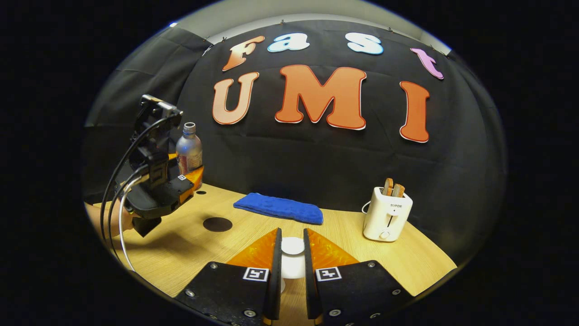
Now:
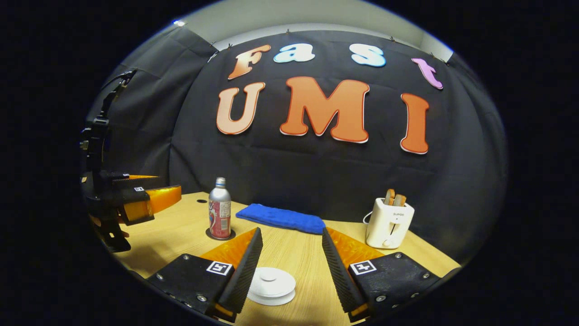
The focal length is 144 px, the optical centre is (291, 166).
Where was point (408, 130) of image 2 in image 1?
[407, 118]
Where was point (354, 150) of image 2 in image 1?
[352, 137]
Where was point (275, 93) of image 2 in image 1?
[269, 81]
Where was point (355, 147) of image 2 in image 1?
[353, 134]
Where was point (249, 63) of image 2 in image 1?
[243, 54]
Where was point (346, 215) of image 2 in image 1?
[344, 204]
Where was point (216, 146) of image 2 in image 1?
[213, 136]
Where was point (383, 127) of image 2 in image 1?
[381, 114]
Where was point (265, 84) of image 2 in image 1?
[259, 73]
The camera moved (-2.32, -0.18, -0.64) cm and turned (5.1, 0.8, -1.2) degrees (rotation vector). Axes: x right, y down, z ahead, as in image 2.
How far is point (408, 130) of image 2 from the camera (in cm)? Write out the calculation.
In image 1: (407, 118)
Lens distortion: too large to triangulate
Depth by eye ≈ 42.5 cm
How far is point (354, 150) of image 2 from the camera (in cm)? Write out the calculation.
In image 1: (352, 137)
Lens distortion: too large to triangulate
Depth by eye ≈ 52.6 cm
